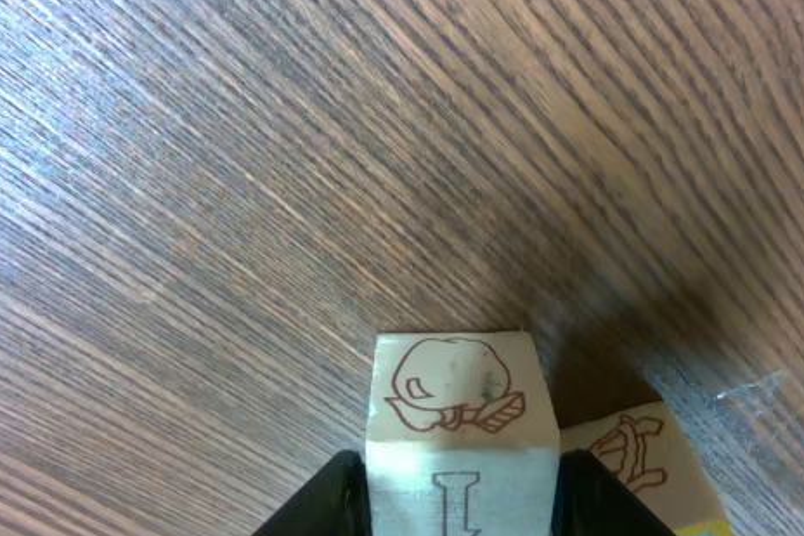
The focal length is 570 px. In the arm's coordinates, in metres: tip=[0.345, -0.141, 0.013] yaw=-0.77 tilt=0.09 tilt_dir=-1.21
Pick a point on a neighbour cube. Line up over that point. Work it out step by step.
Neighbour cube: at (650, 462)
Where the gripper would land: (465, 480)
Offset right in the image: about 0.037 m
Offset up in the image: about -0.009 m, after correcting for the viewing angle (in raw pixels, the point is above the landing spot)
Image right, in the arm's axes = (cos(yaw), sin(yaw)) = (cos(-0.77), sin(-0.77)) = (0.718, -0.696)
Image up, in the arm's axes = (-sin(yaw), cos(yaw)) = (0.696, 0.718)
Move = offset right * image right + offset up * image up = 0.037 * (0.718, -0.696) + (-0.009) * (0.696, 0.718) = (0.020, -0.032) m
Goal = tip + move = (0.345, -0.141) + (0.020, -0.032) = (0.365, -0.173) m
Length of the move = sqrt(0.020^2 + (-0.032)^2) = 0.038 m
Lined up before the move (within 0.02 m)? 0.038 >= 0.02, so no
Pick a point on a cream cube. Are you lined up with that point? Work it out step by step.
Cream cube: at (451, 384)
Where the gripper would land: (465, 480)
Offset right in the image: about -0.002 m
Offset up in the image: about 0.012 m
Image right, in the arm's axes = (cos(yaw), sin(yaw)) = (cos(-0.77), sin(-0.77)) = (0.718, -0.696)
Image up, in the arm's axes = (-sin(yaw), cos(yaw)) = (0.696, 0.718)
Move = offset right * image right + offset up * image up = -0.002 * (0.718, -0.696) + 0.012 * (0.696, 0.718) = (0.007, 0.010) m
Goal = tip + move = (0.345, -0.141) + (0.007, 0.010) = (0.352, -0.131) m
Length of the move = sqrt(0.007^2 + 0.010^2) = 0.012 m
Lined up (within 0.02 m)? 0.012 < 0.02, so yes
